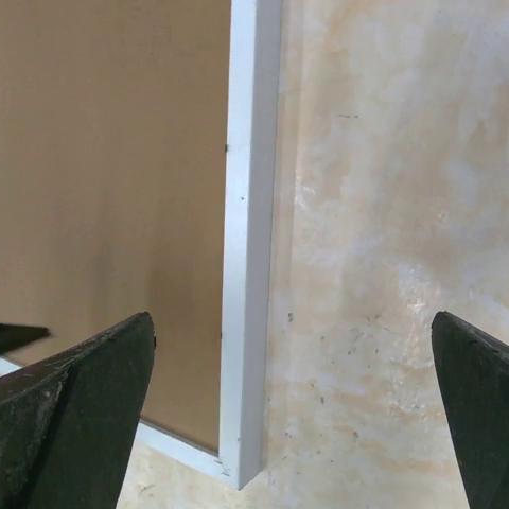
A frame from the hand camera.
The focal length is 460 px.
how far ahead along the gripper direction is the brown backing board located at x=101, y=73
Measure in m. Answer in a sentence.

The fingertips would draw level with the brown backing board after a forward move of 0.236 m.

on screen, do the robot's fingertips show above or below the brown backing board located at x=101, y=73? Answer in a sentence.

The robot's fingertips appear below the brown backing board located at x=101, y=73 in the shot.

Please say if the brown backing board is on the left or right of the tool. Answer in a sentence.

For alignment with the brown backing board, the direction of travel is left.

